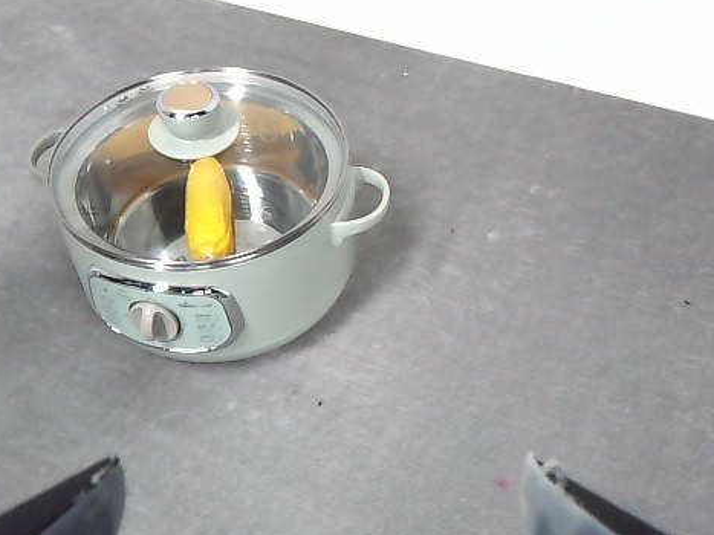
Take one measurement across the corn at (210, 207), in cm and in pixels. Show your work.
True span ≈ 3.9 cm
Edge pixels: (185, 210), (231, 206)
Apparent span = sqrt((231 - 185)^2 + (210 - 206)^2) = 46 px
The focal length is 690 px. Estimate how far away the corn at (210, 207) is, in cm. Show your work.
Depth = focal length * true span / apparent span = 690 * 3.9 / 46 = 58.5 cm
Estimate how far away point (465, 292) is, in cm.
63.7
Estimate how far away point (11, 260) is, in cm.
67.2
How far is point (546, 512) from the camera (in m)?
0.121
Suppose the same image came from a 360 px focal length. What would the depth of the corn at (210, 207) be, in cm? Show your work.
Depth = focal length * true span / apparent span = 360 * 3.9 / 46 = 30.5 cm
